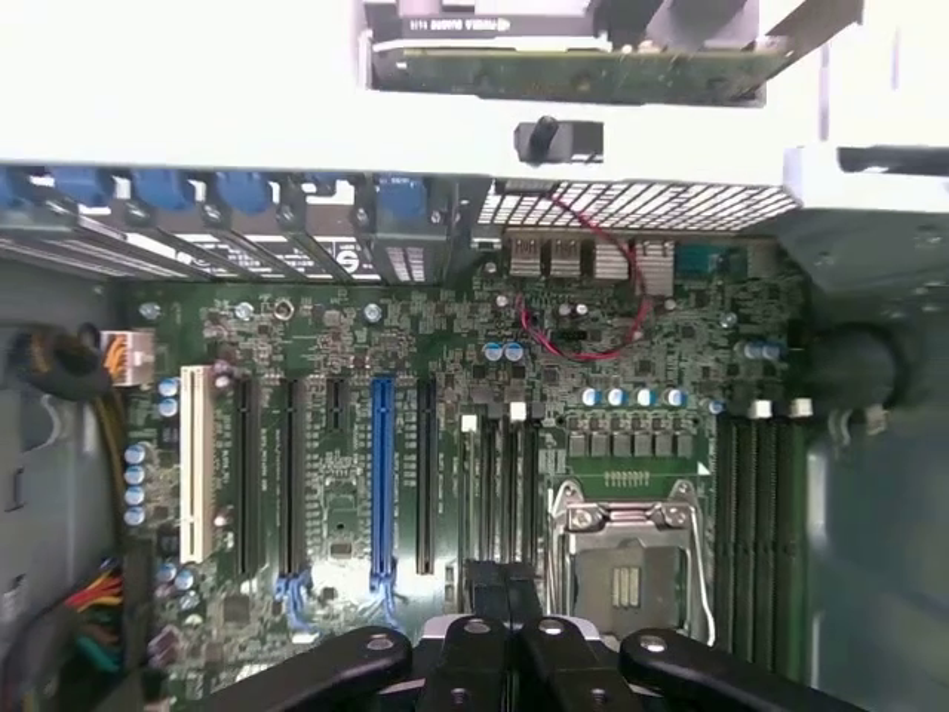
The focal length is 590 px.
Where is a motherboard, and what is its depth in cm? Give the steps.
Position in the image: (341, 445)
Endpoints: (126, 498), (739, 457)
Apparent size = √((739 − 126)² + (498 − 457)²) = 614 px
Real size ≈ 28.5 cm
Distance = focal length × real size / apparent size = 590 × 28.5 / 614 = 27.4 cm
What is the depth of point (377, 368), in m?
0.27
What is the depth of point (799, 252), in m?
0.23
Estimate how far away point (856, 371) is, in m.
0.26
